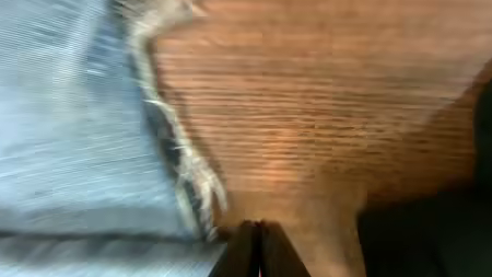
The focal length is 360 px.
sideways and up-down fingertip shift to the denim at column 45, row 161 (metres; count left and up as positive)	(0.074, 0.003)
